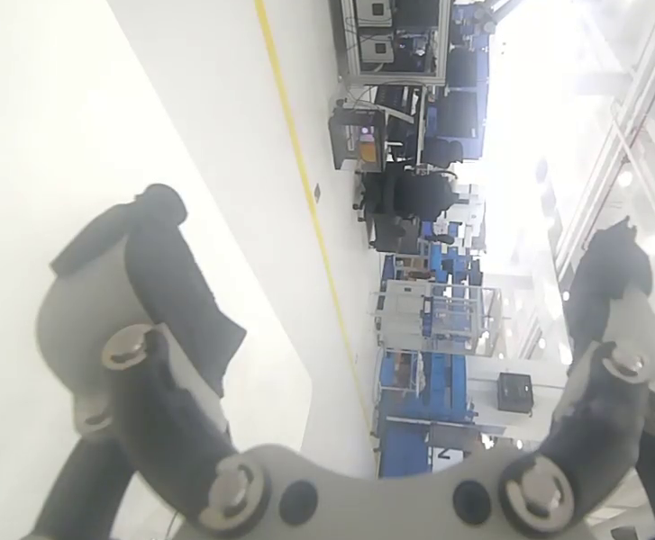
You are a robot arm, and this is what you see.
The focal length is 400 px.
Which one is more in the foreground, the point at (251,155) or the point at (533,102)?
the point at (251,155)

Please report the distance between the lens and the point at (259,156). [m]
2.1 metres

Guess how far the point at (198,83) is from the lens. [m]
1.5 metres

Is it more than 5 metres from the camera to the point at (508,200)? True or false?
true

